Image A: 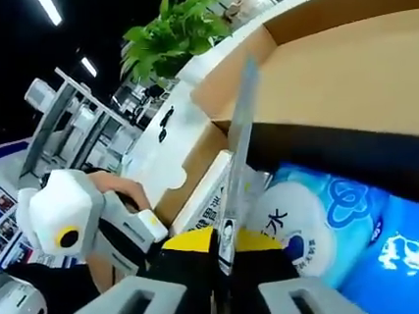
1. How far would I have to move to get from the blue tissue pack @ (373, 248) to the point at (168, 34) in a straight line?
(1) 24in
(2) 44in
(1)
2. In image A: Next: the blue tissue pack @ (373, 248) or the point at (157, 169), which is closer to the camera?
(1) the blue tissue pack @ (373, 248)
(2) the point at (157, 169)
(1)
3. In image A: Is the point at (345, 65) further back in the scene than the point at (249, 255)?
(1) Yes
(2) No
(1)
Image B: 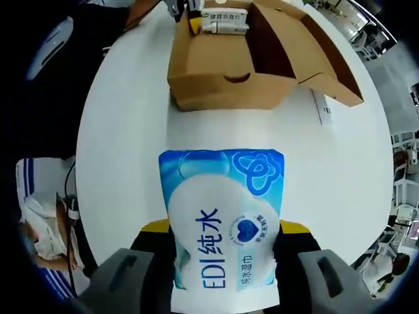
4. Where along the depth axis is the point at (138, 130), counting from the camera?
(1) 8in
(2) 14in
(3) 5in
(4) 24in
(1)
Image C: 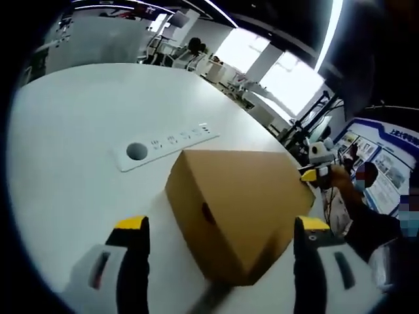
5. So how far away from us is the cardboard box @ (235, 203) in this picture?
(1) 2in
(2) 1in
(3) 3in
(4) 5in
(4)
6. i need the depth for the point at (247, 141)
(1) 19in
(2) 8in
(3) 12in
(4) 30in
(1)
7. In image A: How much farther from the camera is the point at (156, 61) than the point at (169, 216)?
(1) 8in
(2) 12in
(2)
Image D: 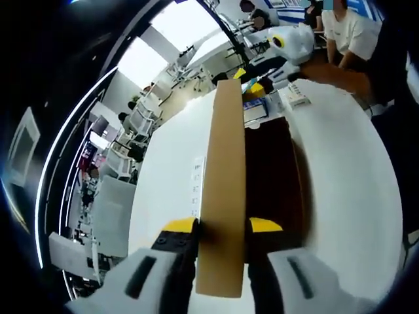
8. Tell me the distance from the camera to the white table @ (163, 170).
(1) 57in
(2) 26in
(2)
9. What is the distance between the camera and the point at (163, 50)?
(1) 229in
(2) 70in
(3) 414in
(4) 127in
(4)
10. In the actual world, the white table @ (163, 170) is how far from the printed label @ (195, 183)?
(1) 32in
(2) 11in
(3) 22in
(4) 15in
(2)
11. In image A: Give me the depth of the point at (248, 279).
3in
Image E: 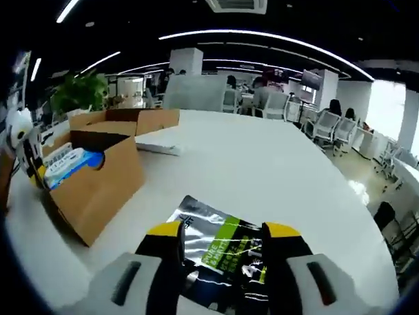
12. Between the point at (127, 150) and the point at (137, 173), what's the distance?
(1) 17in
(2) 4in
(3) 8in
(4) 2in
(4)
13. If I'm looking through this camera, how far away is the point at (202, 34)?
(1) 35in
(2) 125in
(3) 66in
(2)
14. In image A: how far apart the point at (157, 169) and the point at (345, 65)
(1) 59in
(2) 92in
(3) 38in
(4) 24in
(4)
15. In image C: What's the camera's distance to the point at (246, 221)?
5in
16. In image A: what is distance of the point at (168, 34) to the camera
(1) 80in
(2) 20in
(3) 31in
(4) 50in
(2)
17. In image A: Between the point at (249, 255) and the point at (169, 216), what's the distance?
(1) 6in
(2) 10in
(1)
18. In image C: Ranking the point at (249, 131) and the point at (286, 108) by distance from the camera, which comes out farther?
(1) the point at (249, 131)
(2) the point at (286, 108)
(2)
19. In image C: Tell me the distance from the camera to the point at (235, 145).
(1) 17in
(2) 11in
(1)
